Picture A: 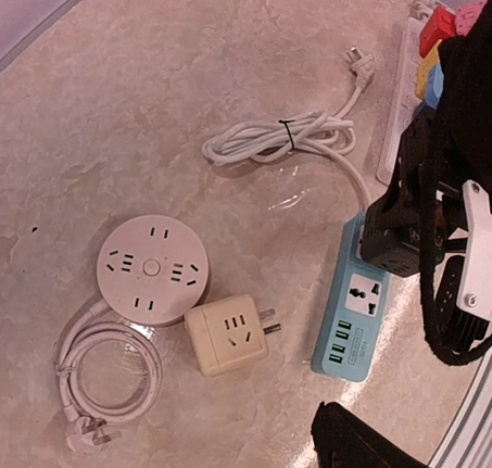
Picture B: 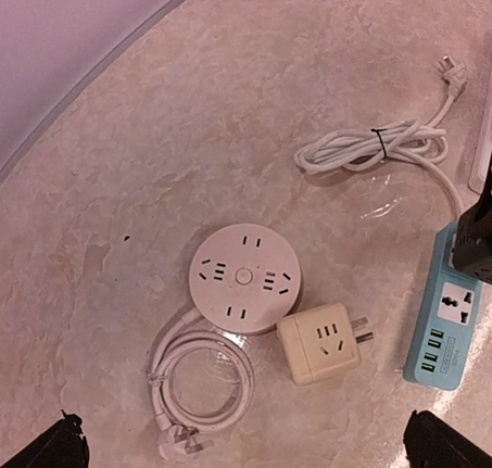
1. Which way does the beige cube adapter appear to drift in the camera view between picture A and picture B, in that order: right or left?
right
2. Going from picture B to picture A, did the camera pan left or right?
right
